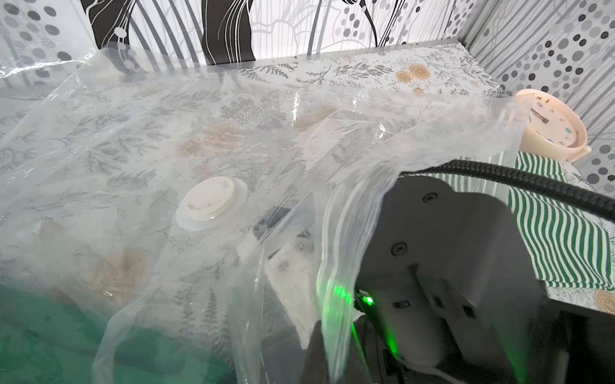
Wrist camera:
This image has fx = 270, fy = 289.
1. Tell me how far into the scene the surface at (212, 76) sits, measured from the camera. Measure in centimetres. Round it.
39 centimeters
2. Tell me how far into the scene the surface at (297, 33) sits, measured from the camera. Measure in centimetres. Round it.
42 centimeters
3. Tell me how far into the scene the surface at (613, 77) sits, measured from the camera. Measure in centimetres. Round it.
39 centimeters
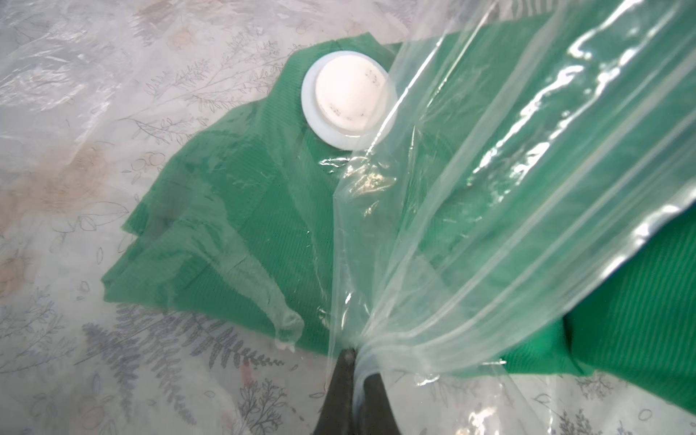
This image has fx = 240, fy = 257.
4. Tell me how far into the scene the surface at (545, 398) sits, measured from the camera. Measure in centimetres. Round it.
12 centimeters
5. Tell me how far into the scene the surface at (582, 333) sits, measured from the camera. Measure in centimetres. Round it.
11 centimeters
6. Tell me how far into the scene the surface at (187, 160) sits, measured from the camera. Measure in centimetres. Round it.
14 centimeters
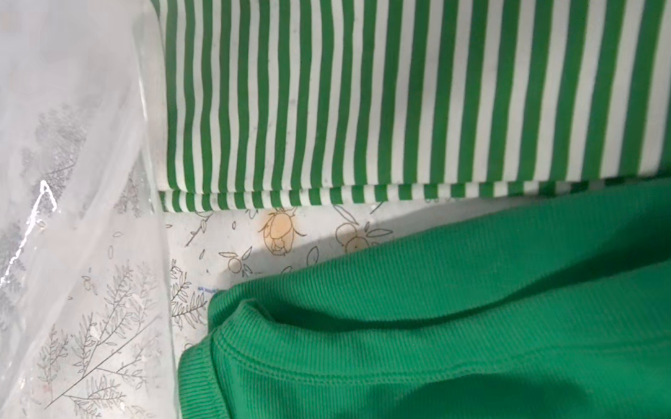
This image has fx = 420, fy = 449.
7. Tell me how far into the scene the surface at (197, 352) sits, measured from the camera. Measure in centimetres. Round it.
18 centimeters
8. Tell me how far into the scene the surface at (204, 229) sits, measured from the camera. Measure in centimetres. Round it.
21 centimeters
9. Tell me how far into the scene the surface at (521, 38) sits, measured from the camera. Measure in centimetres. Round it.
16 centimeters
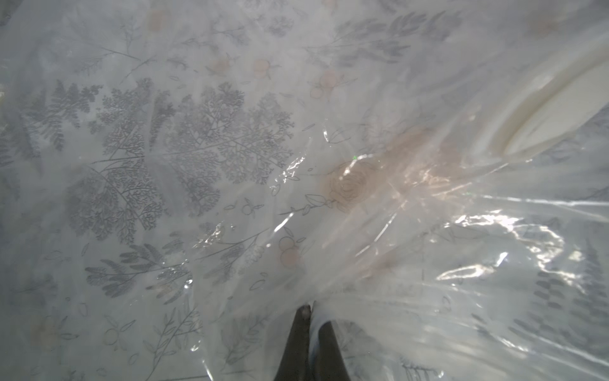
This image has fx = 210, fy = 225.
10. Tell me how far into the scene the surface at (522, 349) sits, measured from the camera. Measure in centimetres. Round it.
10 centimeters
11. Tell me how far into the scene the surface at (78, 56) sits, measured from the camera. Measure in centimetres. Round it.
16 centimeters
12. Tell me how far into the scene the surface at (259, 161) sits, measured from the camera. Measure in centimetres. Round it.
13 centimeters
